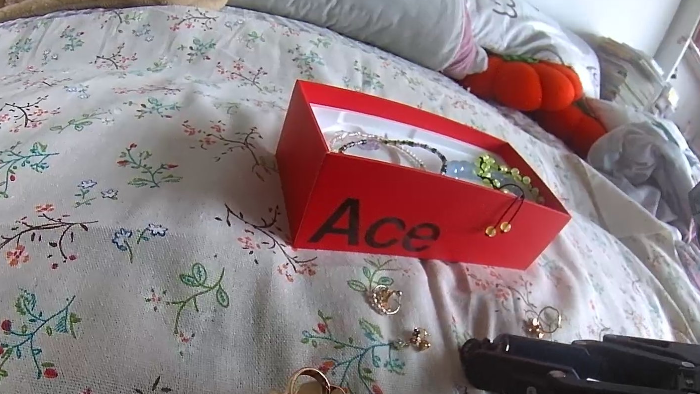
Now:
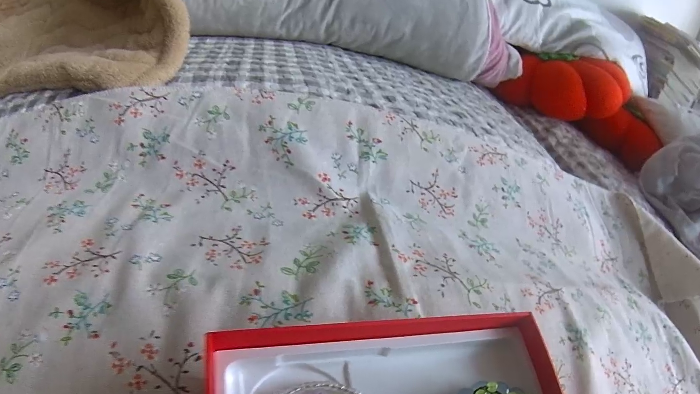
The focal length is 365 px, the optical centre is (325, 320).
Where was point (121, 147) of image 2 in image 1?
[172, 47]
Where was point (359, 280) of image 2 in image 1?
hidden
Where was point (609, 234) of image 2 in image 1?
[561, 180]
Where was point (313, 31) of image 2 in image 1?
[317, 12]
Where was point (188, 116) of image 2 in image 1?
[232, 35]
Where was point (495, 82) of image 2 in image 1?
[463, 74]
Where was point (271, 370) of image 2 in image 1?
[335, 121]
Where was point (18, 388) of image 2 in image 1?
[82, 134]
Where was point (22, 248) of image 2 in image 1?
[87, 80]
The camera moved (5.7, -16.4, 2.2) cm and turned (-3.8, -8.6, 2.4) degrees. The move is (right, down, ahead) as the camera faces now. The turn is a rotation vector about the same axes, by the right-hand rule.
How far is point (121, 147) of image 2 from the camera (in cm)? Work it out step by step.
In image 1: (172, 47)
Lens distortion: too large to triangulate
Depth by eye: about 29.2 cm
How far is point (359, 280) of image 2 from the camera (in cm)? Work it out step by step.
In image 1: hidden, so can't triangulate
Depth by eye: about 25.9 cm
